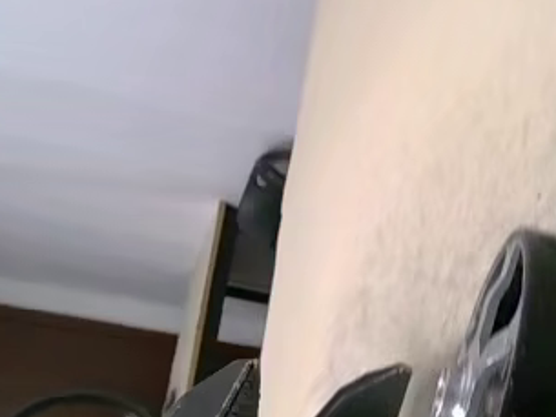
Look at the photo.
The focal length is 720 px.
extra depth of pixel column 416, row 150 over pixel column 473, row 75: 6.2cm
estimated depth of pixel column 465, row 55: 39.1cm
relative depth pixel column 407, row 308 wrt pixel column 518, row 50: 5.9cm
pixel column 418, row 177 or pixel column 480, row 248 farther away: pixel column 418, row 177
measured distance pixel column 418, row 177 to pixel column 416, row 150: 2.3cm
